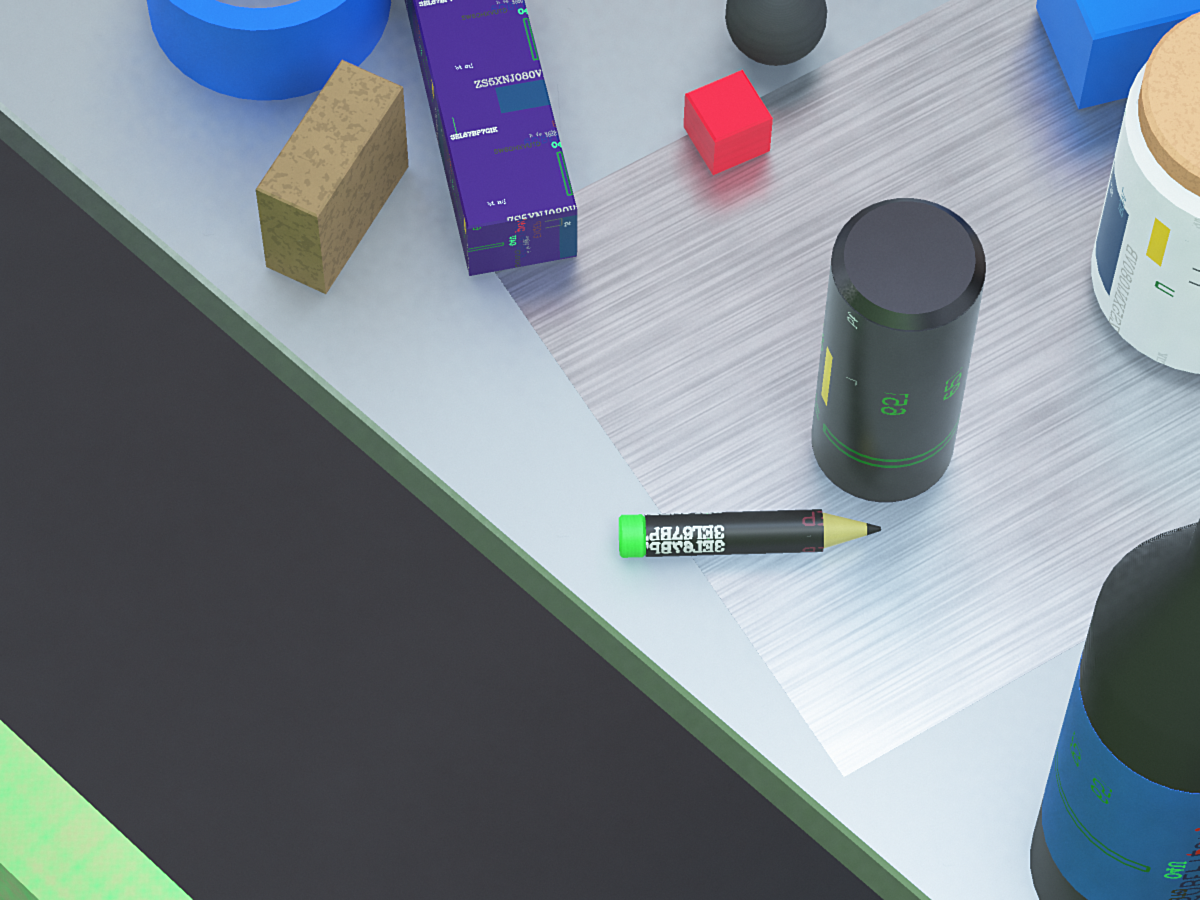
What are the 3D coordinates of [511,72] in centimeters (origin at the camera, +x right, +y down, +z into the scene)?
(-3.4, -14.4, 145.8)

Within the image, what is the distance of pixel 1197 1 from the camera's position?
145.8 centimetres

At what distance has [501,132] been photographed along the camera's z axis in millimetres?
1445

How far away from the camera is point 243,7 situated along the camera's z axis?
4.781 ft

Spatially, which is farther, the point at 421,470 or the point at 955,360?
the point at 421,470

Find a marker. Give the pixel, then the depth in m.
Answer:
(735, 533), 1.388 m

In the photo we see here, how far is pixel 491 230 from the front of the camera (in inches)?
56.31

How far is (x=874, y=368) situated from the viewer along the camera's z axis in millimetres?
1323

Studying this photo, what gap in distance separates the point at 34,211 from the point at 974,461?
1.225 m

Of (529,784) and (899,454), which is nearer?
(899,454)

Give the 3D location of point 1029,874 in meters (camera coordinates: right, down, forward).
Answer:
(0.151, 0.149, 1.342)

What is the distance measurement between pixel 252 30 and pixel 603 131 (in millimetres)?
143

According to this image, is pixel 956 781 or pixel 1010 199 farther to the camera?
pixel 1010 199

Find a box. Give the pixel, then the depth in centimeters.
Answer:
[333,176], 141.1 centimeters

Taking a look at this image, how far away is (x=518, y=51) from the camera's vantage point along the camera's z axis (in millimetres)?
1463

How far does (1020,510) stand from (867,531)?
60mm

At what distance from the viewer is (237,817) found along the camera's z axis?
231.7 cm

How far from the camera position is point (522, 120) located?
4.751 feet

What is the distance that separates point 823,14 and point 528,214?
0.149 m
